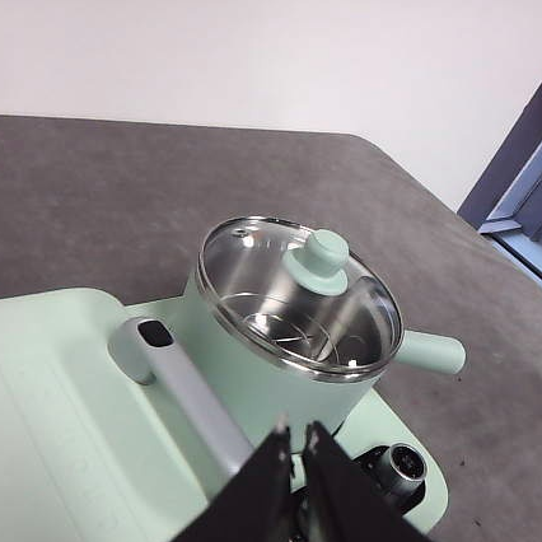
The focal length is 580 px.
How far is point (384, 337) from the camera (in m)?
0.408
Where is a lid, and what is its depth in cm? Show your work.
Location: (286, 286)
Edge pixels: (211, 233), (391, 358)
Apparent size = √((391 - 211)² + (358 - 233)²) = 219 px
Real size ≈ 15.1 cm
Depth = focal length · real size / apparent size = 580 · 15.1 / 219 = 40.0 cm
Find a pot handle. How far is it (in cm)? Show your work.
Location: (434, 353)
Edge pixels: (428, 369), (435, 334)
Apparent size = √((435 - 428)² + (369 - 334)²) = 36 px
Real size ≈ 2.9 cm
Depth = focal length · real size / apparent size = 580 · 2.9 / 36 = 46.7 cm
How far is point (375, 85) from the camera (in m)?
1.093
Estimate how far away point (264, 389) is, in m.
0.363
